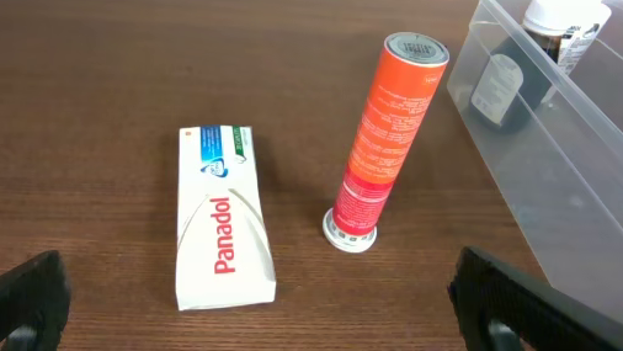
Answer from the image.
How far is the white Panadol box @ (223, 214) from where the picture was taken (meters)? 0.228 m.
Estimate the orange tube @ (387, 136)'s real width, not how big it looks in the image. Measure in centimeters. 2.6 cm.
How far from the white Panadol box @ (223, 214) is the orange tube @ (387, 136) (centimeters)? 10.1 cm.
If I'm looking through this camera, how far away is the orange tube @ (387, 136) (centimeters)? 18.9 cm.
